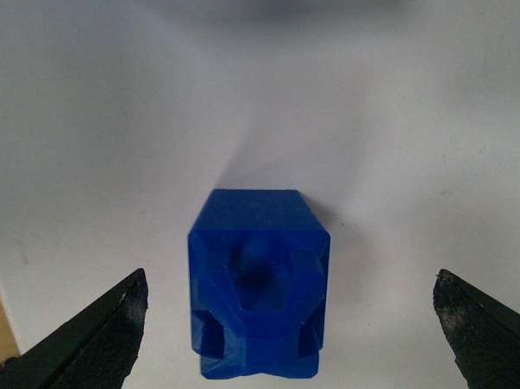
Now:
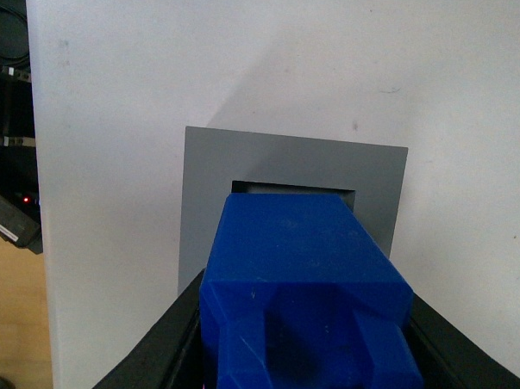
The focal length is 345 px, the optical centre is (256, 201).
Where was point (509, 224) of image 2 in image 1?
out of view
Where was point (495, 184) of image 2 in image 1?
out of view
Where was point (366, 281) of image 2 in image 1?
on the gripper
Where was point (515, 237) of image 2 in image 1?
out of view
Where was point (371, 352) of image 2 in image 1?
on the gripper
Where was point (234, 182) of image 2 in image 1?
moved
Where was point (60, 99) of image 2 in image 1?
out of view
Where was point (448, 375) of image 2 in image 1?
on the gripper
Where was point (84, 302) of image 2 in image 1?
out of view
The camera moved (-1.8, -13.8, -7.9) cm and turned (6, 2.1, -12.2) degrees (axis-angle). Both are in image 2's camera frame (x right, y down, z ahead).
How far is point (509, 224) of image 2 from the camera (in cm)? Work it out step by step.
In image 1: out of view, so can't triangulate
Depth by eye ≈ 23.8 cm
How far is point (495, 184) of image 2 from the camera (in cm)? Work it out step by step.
In image 1: out of view, so can't triangulate
Depth by eye ≈ 23.3 cm
